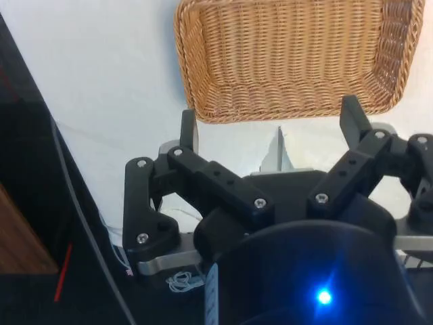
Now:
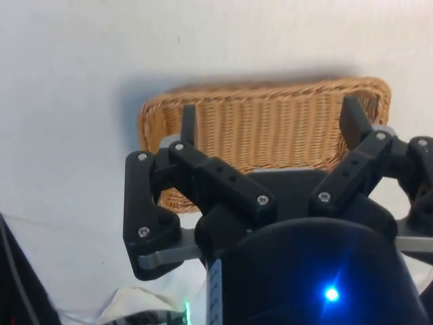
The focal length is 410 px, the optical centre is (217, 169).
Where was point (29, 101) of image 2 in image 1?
[79, 9]
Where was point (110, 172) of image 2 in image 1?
[152, 85]
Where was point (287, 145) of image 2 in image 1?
[321, 58]
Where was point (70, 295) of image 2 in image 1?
[119, 213]
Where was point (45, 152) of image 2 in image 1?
[94, 62]
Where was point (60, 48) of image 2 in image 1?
out of view
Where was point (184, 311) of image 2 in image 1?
hidden
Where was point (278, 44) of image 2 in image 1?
out of view
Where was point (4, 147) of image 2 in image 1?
[58, 57]
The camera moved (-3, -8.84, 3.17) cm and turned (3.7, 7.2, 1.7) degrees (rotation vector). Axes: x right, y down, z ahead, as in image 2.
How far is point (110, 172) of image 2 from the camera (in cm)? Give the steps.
In image 1: (152, 85)
Lens distortion: small
Without the rotation = (152, 85) rotated by (-3.7, -7.2, -1.7) degrees = (97, 113)
Disparity in y = 113 - 172 = -59 px
Pixels from centre = 113 - 169 = -56 px
Depth = (focal length * move down - pixels from centre * move ahead) / disparity = (410 * (-8.84) - (-56) * 3.17) / (-59) = (-3624.4 - (-177.52)) / (-59) = -3446.88 / (-59) = 58.4 cm
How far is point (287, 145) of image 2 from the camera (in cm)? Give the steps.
In image 1: (321, 58)
Lens distortion: small
Without the rotation = (321, 58) rotated by (-3.7, -7.2, -1.7) degrees = (264, 86)
Disparity in y = 86 - 145 = -59 px
Pixels from centre = 86 - 169 = -83 px
Depth = (focal length * move down - pixels from centre * move ahead) / disparity = (410 * (-8.84) - (-83) * 3.17) / (-59) = (-3624.4 - (-263.11)) / (-59) = -3361.29 / (-59) = 57.0 cm
